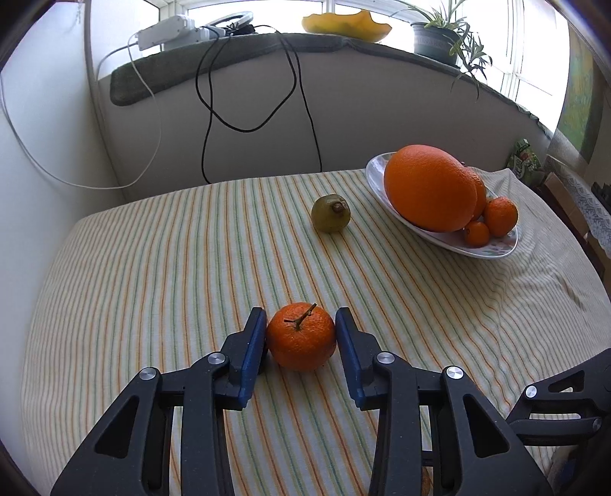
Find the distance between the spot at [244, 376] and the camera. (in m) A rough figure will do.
0.07 metres.
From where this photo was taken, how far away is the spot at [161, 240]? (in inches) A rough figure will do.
Around 7 inches.
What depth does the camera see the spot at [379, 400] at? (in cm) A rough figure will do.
Estimated at 7 centimetres.
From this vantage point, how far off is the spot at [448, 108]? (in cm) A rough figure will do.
That's 41 centimetres.
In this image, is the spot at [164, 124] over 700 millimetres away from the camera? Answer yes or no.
No.
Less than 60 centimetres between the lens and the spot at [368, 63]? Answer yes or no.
Yes.
